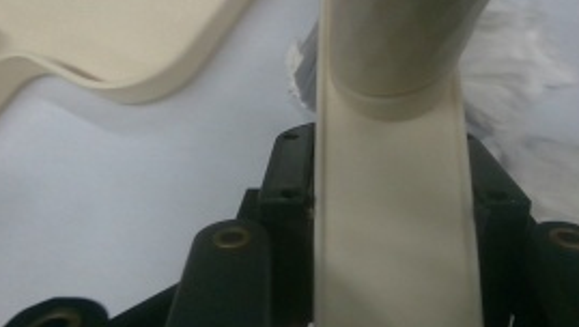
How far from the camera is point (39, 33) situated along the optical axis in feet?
0.75

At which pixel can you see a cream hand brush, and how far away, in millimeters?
(397, 205), 80 millimeters

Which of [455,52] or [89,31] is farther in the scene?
[89,31]

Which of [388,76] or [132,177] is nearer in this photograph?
[388,76]

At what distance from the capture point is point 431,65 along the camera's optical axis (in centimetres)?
7.3

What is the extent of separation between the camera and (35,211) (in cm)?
19.3

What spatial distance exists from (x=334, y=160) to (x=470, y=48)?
0.13 m

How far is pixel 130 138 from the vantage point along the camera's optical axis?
0.20m

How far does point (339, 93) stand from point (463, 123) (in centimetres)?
2.4

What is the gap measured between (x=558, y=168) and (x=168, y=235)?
13.6 centimetres

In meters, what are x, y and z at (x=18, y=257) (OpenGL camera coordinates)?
(-0.102, -0.035, -0.186)

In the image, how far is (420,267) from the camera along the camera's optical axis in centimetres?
7.5

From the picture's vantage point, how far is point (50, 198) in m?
0.19

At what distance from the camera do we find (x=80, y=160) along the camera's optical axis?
19.8 centimetres

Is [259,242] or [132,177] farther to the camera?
[132,177]

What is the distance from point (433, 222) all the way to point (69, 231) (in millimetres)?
154

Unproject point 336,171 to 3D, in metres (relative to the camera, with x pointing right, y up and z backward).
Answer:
(0.009, -0.001, -0.083)

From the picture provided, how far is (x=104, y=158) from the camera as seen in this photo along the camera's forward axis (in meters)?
0.20
